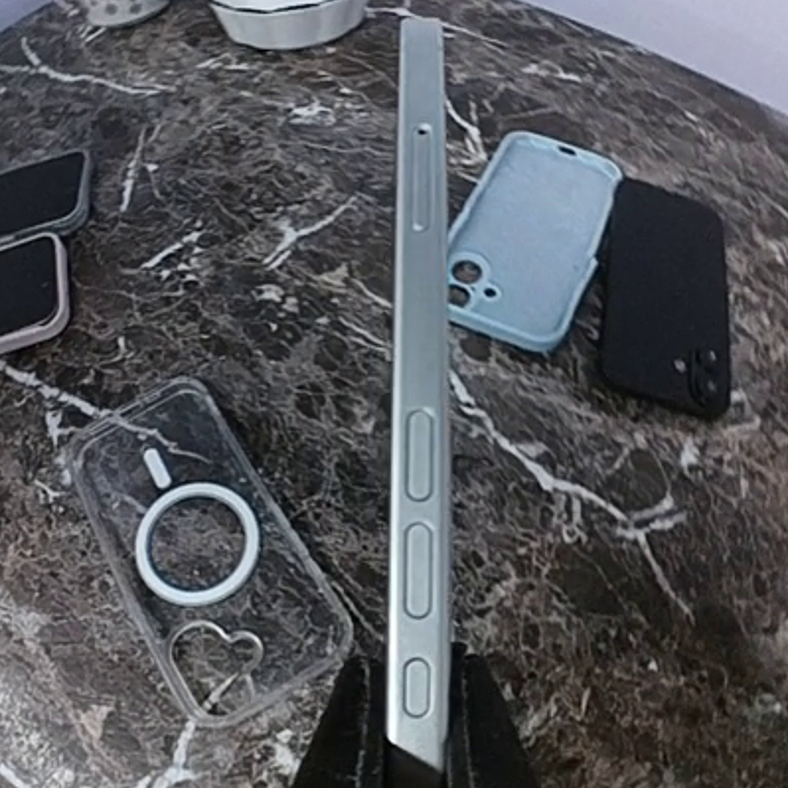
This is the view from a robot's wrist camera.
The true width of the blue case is 79 mm.
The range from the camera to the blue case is 363 mm.
